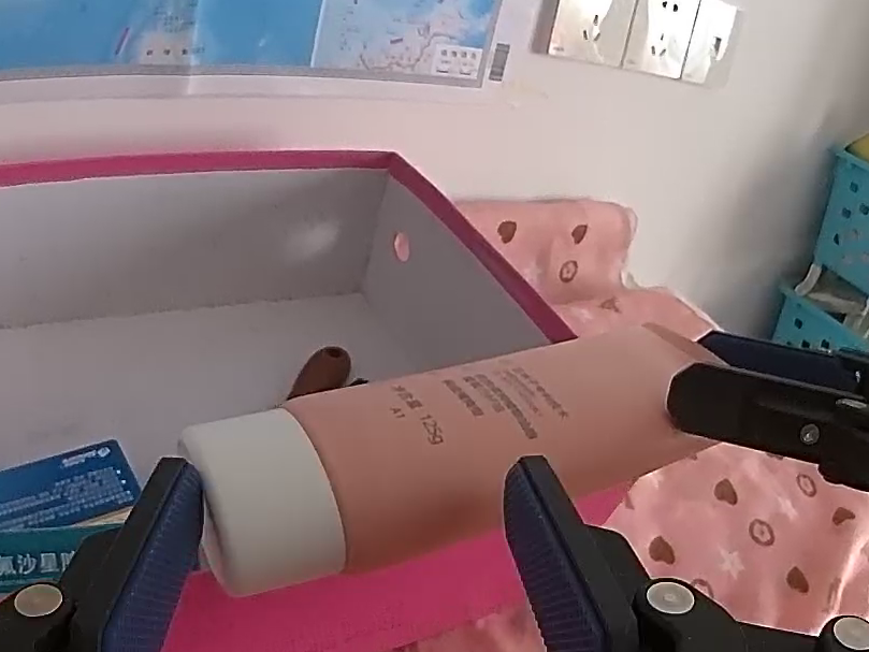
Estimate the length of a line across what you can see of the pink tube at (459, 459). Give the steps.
Physical size ≈ 3.8 cm
Edge pixels: (441, 370), (476, 536)
Size in the image = √((476 − 441)² + (536 − 370)²) = 170 px
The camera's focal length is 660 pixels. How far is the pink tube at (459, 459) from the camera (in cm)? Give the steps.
Depth = focal length × physical size / size in the image = 660 × 3.8 / 170 = 14.8 cm
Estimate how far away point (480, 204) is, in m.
0.493
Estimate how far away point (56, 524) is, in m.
0.235
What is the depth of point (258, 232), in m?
0.389
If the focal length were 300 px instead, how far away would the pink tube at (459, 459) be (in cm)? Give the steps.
Depth = focal length × physical size / size in the image = 300 × 3.8 / 170 = 6.7 cm
